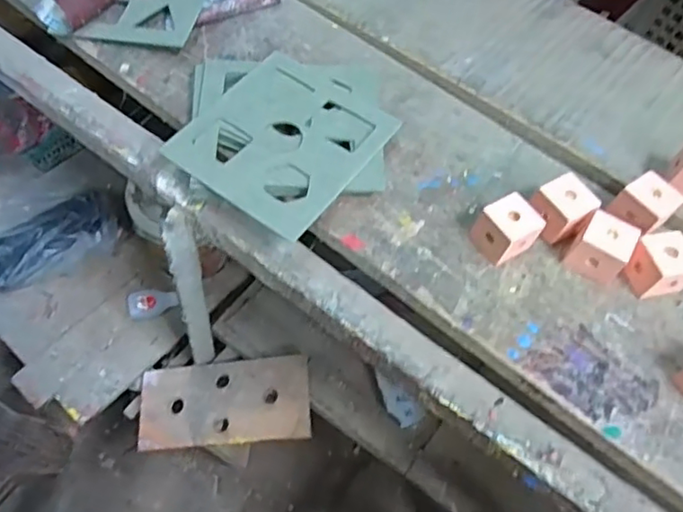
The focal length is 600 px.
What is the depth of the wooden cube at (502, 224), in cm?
40.7
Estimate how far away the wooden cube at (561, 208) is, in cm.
41.7
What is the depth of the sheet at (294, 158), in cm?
43.9
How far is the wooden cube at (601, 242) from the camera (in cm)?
40.0
